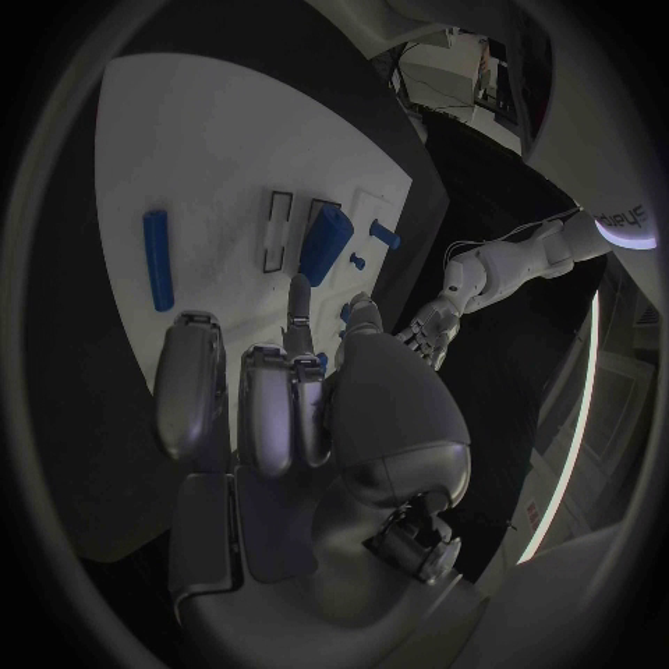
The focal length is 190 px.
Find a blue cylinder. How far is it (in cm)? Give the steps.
Location: (331, 230)
Endpoints: (308, 235), (338, 255)
Apparent size = √((338 - 308)² + (255 - 235)²) = 36 px
Real size ≈ 3.1 cm
Distance from the camera = focal length · real size / apparent size = 190 · 3.1 / 36 = 16.4 cm
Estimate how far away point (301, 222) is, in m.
0.154
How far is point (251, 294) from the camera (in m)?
0.168
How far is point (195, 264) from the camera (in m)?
0.113
